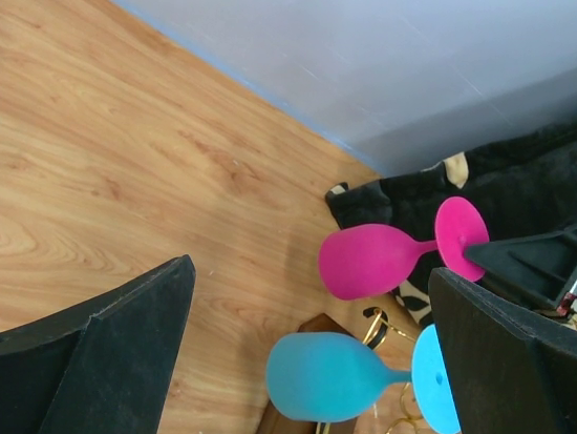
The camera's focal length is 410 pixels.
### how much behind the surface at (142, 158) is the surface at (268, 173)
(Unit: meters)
0.11 m

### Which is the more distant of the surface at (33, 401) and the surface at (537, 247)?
the surface at (537, 247)

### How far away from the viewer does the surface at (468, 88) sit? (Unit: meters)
0.59 m

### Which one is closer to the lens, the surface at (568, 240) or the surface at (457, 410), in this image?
the surface at (457, 410)

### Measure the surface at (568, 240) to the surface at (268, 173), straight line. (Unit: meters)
0.39 m

